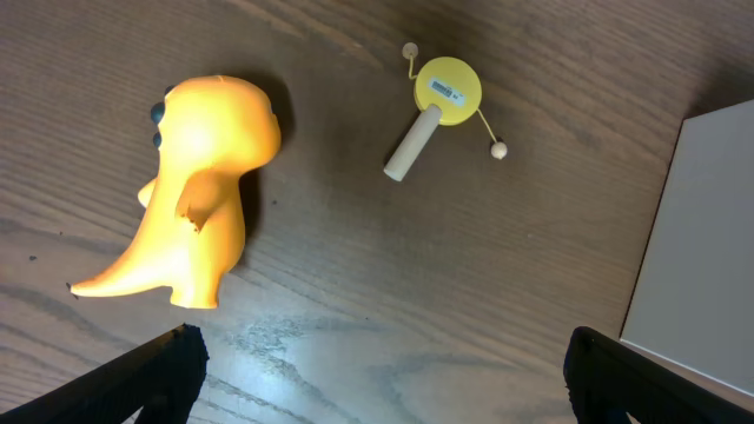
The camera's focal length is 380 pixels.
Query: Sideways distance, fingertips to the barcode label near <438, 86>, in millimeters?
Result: right: 42
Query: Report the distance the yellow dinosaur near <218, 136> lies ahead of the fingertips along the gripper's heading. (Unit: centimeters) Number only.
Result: 14.0
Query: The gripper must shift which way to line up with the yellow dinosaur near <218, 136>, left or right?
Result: left
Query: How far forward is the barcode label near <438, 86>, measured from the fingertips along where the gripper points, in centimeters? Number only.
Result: 21.8
